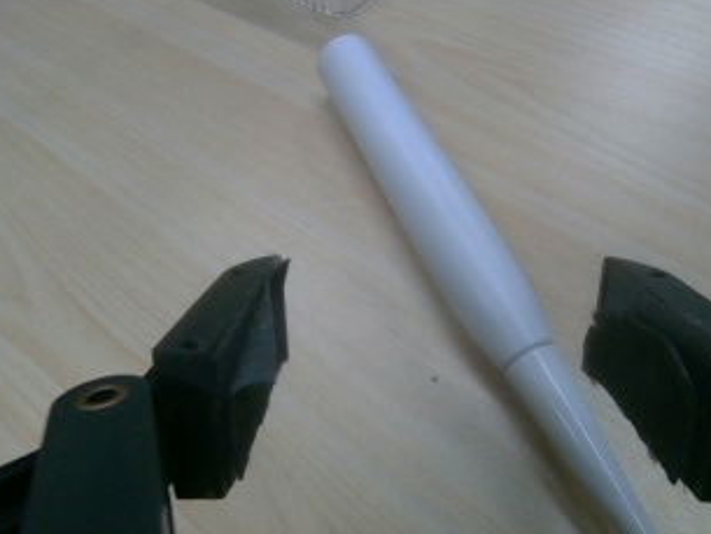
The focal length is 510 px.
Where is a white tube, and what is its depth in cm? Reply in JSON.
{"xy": [467, 260], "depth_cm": 15.5}
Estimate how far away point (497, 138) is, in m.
0.205
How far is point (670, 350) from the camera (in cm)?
7.6
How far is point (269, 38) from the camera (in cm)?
25.3
